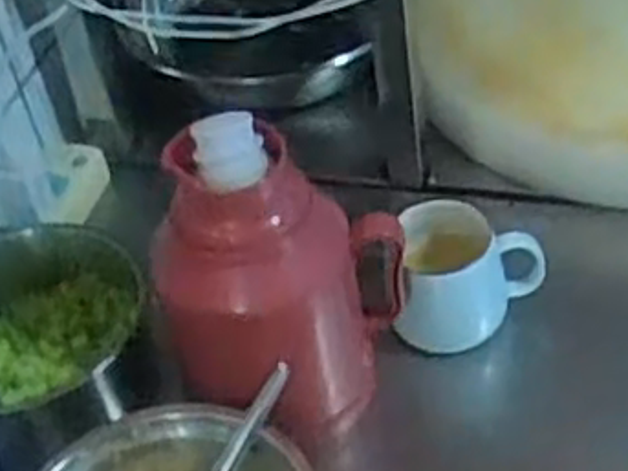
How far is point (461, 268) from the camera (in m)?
0.84
